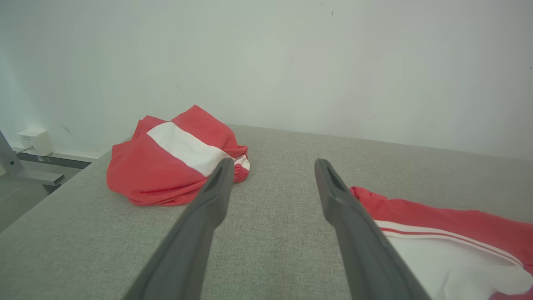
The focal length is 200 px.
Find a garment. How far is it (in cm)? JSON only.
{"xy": [163, 163], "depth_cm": 25.1}
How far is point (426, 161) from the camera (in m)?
0.37
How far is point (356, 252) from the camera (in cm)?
6.6
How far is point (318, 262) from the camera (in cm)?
19.2
